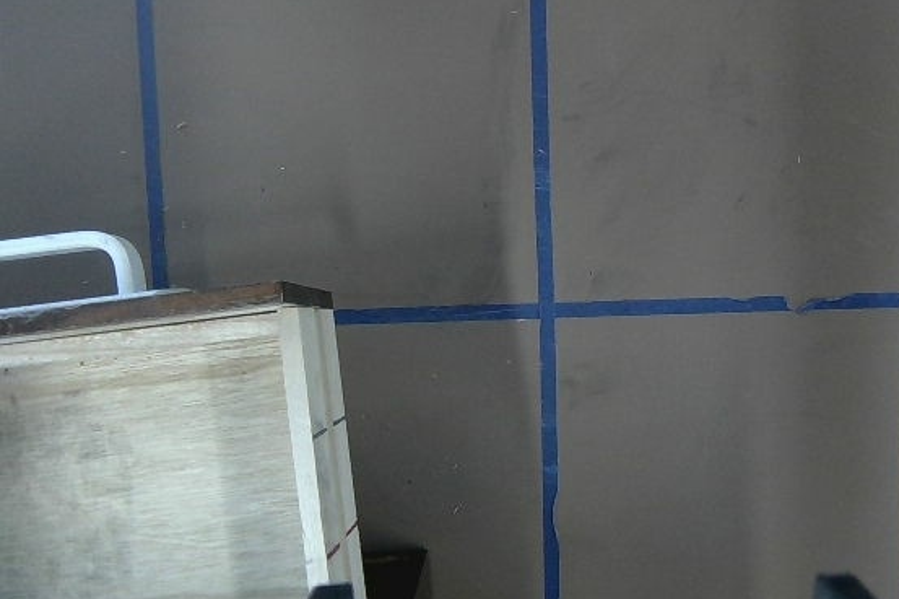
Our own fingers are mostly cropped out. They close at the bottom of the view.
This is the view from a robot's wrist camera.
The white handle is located 27.1 centimeters from the end effector's fingertips.
